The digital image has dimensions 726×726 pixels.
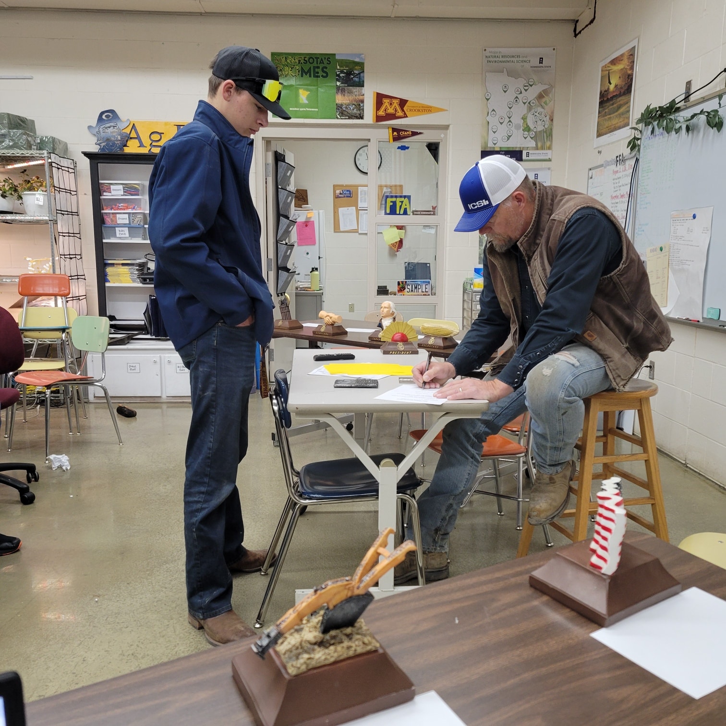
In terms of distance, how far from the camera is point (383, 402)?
1.82 m

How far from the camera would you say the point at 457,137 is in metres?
5.54

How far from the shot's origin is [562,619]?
92 cm

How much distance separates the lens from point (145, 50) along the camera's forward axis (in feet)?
17.4

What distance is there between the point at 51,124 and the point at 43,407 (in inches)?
98.7

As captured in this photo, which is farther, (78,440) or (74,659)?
(78,440)

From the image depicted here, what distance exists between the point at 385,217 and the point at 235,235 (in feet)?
13.3

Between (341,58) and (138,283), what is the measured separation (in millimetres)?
2691

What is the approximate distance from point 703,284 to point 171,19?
15.6 feet

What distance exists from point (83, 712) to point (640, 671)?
698 mm

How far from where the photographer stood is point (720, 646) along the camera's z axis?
33.1 inches

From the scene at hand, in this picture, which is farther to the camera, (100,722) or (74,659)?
(74,659)

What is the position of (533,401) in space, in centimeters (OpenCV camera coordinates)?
(54, 12, 190)

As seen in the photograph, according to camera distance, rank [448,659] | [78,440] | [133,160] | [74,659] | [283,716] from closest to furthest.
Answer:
[283,716]
[448,659]
[74,659]
[78,440]
[133,160]

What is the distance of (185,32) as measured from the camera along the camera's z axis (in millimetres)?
5270

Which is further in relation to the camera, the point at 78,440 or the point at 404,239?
the point at 404,239

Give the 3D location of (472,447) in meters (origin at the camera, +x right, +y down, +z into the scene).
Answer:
(0.40, 0.30, 2.18)

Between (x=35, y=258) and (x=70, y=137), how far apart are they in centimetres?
112

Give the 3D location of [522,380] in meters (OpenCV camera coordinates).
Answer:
(0.51, 0.05, 1.95)

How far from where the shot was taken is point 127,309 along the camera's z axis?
223 inches

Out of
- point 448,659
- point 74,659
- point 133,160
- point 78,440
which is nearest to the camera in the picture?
point 448,659

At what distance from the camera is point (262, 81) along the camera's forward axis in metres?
1.84

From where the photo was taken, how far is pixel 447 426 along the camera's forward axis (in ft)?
7.33
